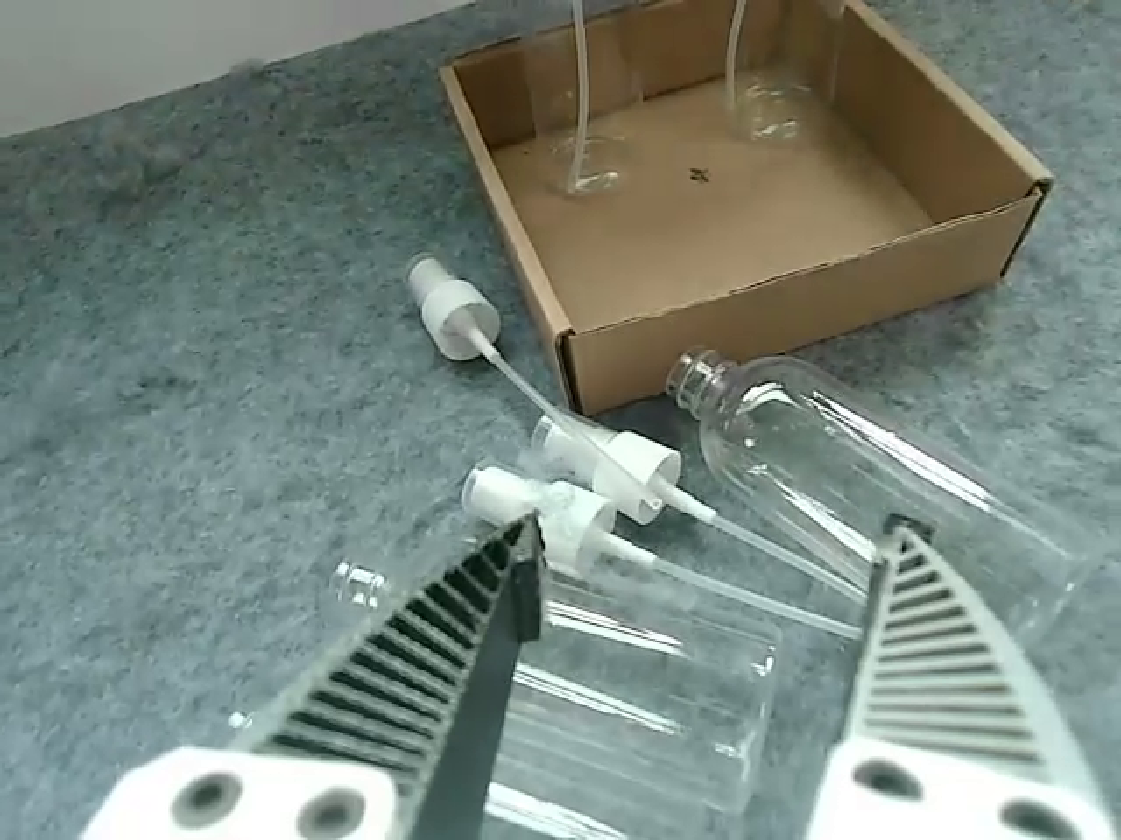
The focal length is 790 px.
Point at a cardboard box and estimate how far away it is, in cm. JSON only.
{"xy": [901, 209], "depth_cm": 28.5}
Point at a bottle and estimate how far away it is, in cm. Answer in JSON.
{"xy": [818, 462], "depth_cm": 23.4}
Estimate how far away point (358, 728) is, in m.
0.087
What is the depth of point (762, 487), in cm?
23.2
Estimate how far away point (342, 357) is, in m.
0.282
